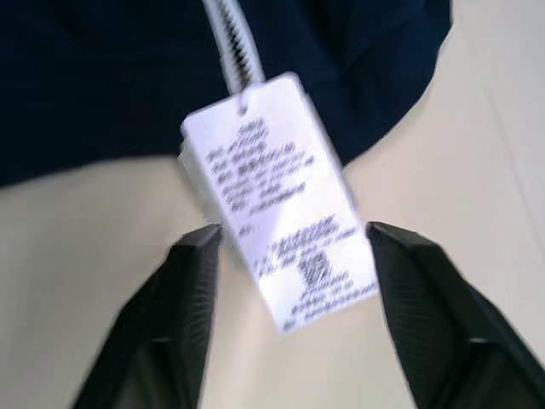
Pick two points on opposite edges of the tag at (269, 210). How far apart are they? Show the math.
Actual size ~ 4.7 cm
Edges: (229, 230), (340, 176)
Size in the image = sqrt((340 - 229)**2 + (230 - 176)**2) = 123 px
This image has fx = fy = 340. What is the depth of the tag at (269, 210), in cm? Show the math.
Distance = focal length * actual size / size in the image = 340 * 4.7 / 123 = 13.0 cm
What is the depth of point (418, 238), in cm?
8.0
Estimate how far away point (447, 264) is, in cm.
7.0
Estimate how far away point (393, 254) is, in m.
0.083
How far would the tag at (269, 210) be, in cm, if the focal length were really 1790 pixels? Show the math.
Distance = focal length * actual size / size in the image = 1790 * 4.7 / 123 = 68.4 cm
